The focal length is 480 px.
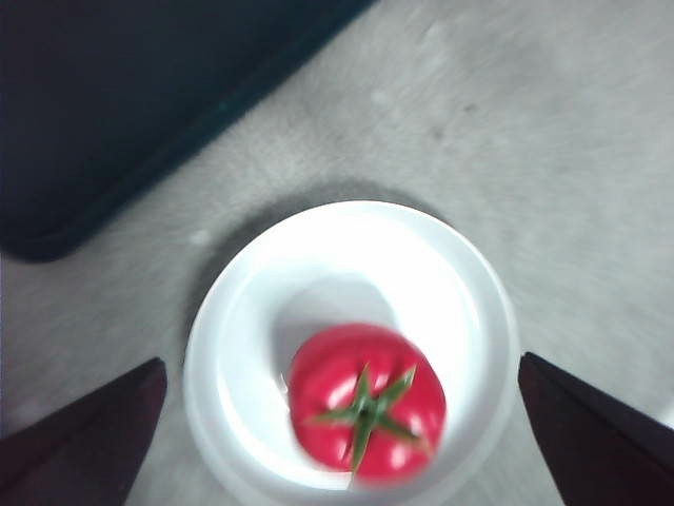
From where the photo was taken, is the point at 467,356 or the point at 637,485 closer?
the point at 637,485

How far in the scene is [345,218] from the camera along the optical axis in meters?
0.262

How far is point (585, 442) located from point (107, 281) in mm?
237

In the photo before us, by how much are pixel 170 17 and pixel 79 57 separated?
0.049 meters

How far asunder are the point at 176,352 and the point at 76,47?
16.3 centimetres

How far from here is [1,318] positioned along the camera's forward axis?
0.247m

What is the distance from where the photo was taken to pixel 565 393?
0.098 m

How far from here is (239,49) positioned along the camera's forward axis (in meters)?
0.250

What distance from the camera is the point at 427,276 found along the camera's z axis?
0.281 m

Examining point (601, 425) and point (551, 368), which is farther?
point (551, 368)

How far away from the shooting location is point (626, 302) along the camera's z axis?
0.318 metres

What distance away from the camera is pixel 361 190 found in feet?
0.899

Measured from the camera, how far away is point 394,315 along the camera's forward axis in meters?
0.283

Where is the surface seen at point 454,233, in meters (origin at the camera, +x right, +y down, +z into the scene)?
(0.061, -0.011, 0.266)

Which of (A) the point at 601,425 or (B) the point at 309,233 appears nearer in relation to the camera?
(A) the point at 601,425

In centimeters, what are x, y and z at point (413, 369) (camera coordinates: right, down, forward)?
(3.3, 5.5, 22.8)

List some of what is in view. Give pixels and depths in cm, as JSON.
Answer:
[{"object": "white-looking plate", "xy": [462, 275], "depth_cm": 28.0}, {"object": "tomato", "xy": [367, 402], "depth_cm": 22.3}]

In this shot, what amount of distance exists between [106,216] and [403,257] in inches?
6.33
